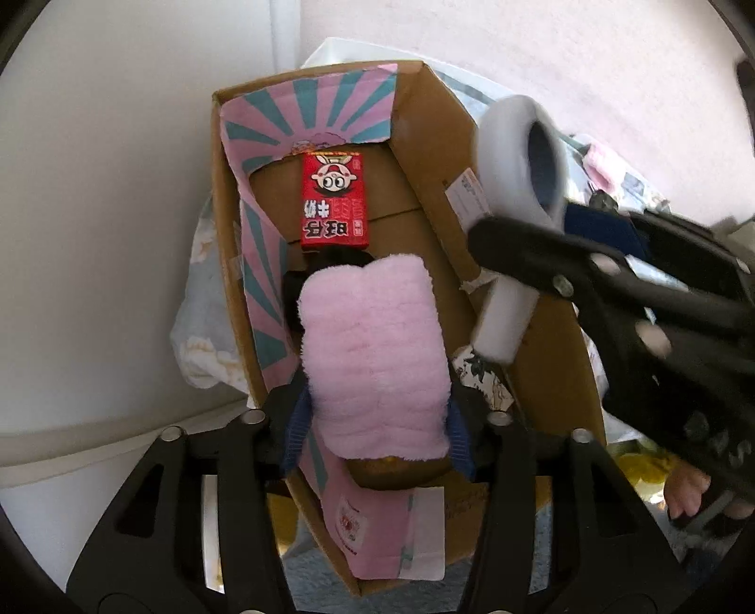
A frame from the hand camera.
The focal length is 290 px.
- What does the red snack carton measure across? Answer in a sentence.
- For the red snack carton, the width is 5.5 centimetres.
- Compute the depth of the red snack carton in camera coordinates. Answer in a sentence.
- The red snack carton lies at roughly 23.7 centimetres from the camera.
